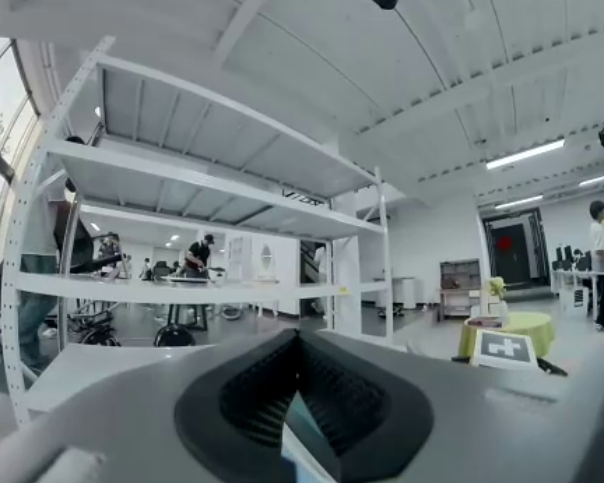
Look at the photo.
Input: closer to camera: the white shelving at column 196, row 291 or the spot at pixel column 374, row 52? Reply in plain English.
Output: It looks like the white shelving at column 196, row 291 is nearer.
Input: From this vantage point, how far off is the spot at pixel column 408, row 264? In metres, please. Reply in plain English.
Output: About 4.52 m.
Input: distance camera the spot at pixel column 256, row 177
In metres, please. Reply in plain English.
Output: The spot at pixel column 256, row 177 sits about 1.55 m away.
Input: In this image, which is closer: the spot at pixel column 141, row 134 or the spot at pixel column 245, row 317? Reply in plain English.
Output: It looks like the spot at pixel column 141, row 134 is nearer.
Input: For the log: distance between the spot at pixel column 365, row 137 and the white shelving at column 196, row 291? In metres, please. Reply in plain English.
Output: About 2.55 m.
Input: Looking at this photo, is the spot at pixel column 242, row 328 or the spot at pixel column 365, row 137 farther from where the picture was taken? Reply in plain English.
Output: The spot at pixel column 242, row 328 is more distant.
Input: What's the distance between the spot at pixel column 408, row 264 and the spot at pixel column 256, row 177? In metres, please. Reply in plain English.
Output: roughly 4.20 m
